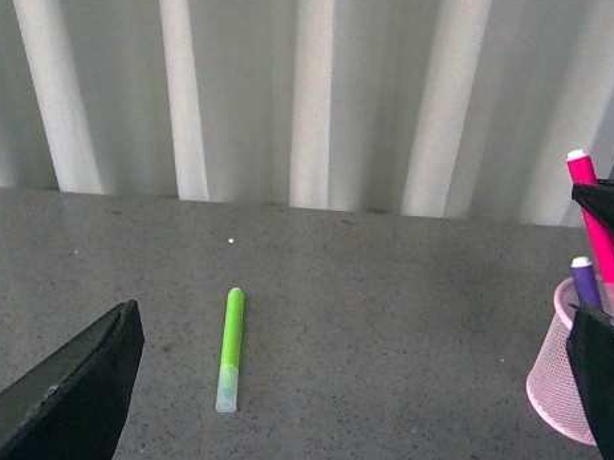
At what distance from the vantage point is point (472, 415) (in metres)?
0.425

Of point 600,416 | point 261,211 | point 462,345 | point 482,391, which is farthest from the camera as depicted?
point 261,211

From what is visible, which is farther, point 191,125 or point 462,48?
point 191,125

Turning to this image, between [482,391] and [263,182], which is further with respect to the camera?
[263,182]

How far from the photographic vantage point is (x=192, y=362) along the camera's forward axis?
454mm

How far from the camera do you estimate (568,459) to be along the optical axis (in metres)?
0.395

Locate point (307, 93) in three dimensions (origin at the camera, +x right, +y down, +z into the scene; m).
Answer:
(0.000, -0.155, 0.595)

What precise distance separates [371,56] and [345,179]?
15.4 cm

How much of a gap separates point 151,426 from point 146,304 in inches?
5.57

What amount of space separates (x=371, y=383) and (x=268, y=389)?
86 millimetres

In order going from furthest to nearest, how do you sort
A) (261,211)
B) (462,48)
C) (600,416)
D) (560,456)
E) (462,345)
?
(261,211)
(462,48)
(462,345)
(560,456)
(600,416)

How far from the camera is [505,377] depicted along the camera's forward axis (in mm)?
460

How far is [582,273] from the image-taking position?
39.4cm

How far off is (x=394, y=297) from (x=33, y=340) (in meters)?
0.340

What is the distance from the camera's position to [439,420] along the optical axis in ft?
1.372

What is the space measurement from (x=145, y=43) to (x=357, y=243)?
1.117 feet

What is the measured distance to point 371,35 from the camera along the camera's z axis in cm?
56.5

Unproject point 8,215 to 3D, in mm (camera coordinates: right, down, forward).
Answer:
(-362, -18, 634)

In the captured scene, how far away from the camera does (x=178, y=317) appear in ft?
1.636

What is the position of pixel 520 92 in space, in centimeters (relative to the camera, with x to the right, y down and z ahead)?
(24.9, -16.1, 61.2)

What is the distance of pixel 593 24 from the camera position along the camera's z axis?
552mm

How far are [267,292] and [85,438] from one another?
1.501ft

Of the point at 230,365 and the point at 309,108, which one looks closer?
the point at 230,365
